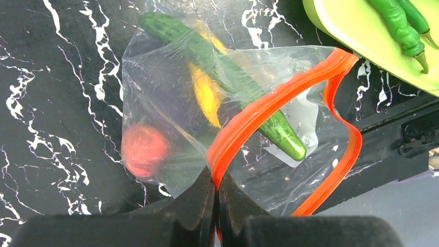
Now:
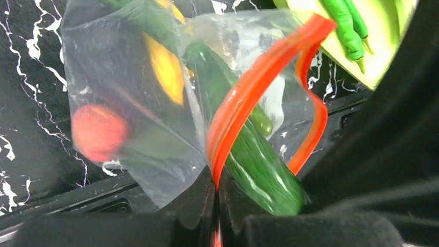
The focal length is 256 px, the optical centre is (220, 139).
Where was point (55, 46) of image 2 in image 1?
[116, 87]
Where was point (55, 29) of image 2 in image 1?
[115, 73]
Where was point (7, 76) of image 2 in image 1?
[81, 116]
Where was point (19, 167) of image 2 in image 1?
[93, 191]
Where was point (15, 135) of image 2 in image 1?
[89, 164]
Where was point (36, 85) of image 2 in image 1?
[103, 121]
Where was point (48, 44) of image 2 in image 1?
[110, 86]
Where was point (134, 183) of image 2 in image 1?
hidden
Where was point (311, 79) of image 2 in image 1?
[360, 88]
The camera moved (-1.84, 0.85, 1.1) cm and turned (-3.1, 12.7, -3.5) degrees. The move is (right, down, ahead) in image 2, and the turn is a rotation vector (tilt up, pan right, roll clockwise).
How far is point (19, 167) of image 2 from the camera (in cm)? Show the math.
Match in image 1: (93, 191)
Lens distortion: small
Without the rotation = (93, 191) rotated by (3.1, -12.7, 3.5) degrees = (11, 173)
Disparity in x = 11 − 19 = -8 px, too small to triangulate
Estimated depth ≈ 31.9 cm
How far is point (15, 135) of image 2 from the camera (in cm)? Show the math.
Match in image 1: (89, 164)
Lens distortion: small
Without the rotation = (89, 164) rotated by (3.1, -12.7, 3.5) degrees = (6, 142)
Disparity in x = 6 − 15 = -9 px, too small to triangulate
Estimated depth ≈ 30.3 cm
